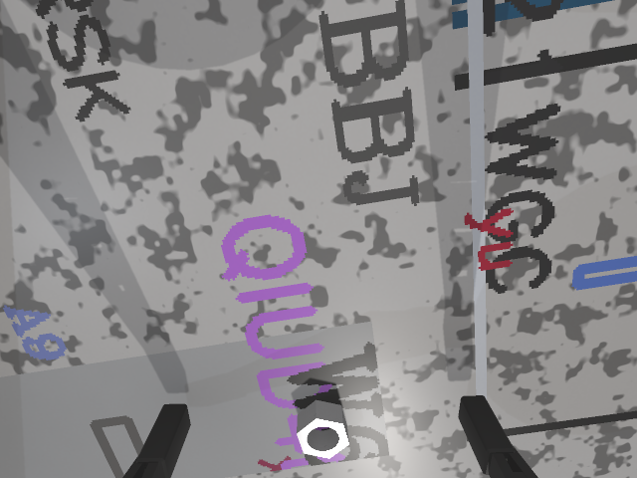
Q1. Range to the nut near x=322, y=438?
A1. 10.5 centimetres.

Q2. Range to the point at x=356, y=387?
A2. 10.2 centimetres.

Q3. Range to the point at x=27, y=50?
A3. 7.3 centimetres.

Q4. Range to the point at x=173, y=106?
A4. 7.7 centimetres.

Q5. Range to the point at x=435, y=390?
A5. 10.3 centimetres.

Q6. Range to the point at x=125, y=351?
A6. 9.7 centimetres.

